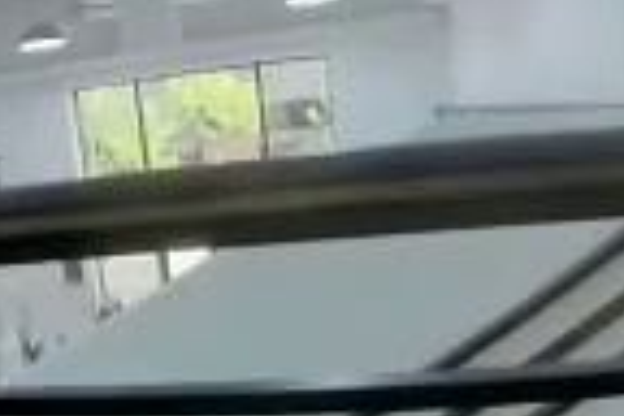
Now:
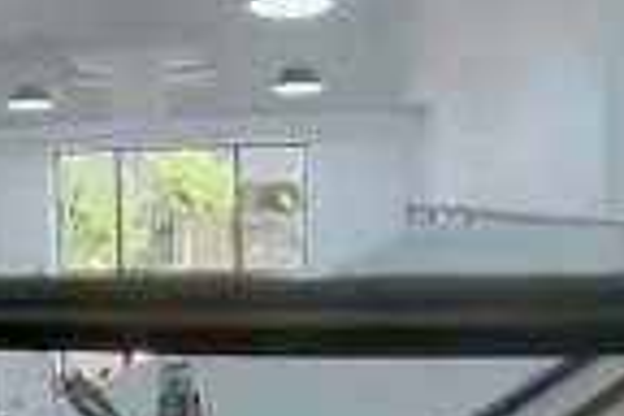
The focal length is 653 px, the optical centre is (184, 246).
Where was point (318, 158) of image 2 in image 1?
[341, 69]
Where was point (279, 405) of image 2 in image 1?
[310, 316]
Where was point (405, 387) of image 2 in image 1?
[437, 289]
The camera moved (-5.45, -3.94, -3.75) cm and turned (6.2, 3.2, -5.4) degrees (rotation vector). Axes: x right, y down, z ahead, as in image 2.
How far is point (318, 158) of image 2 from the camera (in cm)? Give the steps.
In image 1: (341, 69)
Lens distortion: small
Corrected for the turn = (341, 69) rotated by (-6.2, -3.2, 5.4) degrees = (312, 158)
Shift in x = 312 - 318 = -6 px, too small to triangulate
Estimated depth ≈ 590.2 cm
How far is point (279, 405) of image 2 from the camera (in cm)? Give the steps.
In image 1: (310, 316)
Lens distortion: small
Corrected for the turn = (310, 316) rotated by (-6.2, -3.2, 5.4) degrees = (264, 398)
Shift in x = 264 - 279 = -15 px
Pixels from centre = 264 - 184 = 80 px
Depth = (focal length × move right - pixels from centre × move ahead) / shift = (653 × (-5.45) - 80 × (-3.75)) / (-15) = (-3558.85 - (-300)) / (-15) = -3258.85 / (-15) = 217.3 cm
